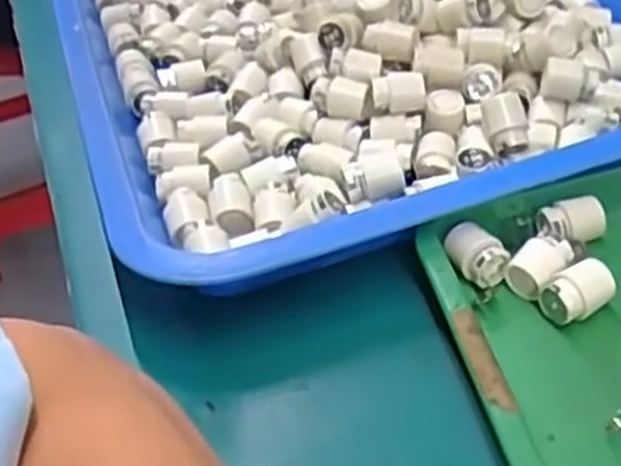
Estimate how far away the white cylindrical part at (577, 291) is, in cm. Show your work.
Opposite edges: (544, 316), (609, 269)
Real size: about 3.3 cm
Apparent size = sqrt((609 - 544)^2 + (316 - 269)^2) = 80 px
Focal length: about 860 px
Distance from the camera = focal length * real size / apparent size = 860 * 3.3 / 80 = 35.5 cm
